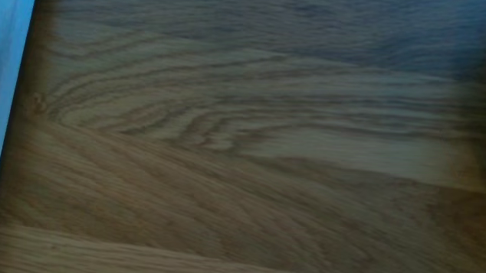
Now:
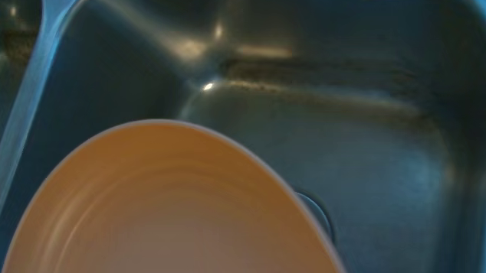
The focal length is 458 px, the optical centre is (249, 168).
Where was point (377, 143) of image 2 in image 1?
out of view
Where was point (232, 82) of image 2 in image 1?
out of view
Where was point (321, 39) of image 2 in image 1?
out of view
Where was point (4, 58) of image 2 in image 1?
out of view
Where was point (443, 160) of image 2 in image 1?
out of view
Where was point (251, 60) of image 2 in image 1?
out of view
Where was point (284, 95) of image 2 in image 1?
out of view
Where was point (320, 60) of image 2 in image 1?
out of view
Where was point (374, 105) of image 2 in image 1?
out of view
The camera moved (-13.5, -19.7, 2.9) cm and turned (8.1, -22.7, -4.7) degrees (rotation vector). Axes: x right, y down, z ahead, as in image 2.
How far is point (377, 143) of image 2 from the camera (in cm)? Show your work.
In image 1: out of view, so can't triangulate
Estimated depth ~ 41.8 cm
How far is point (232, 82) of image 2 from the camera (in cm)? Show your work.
In image 1: out of view, so can't triangulate
Estimated depth ~ 49.9 cm
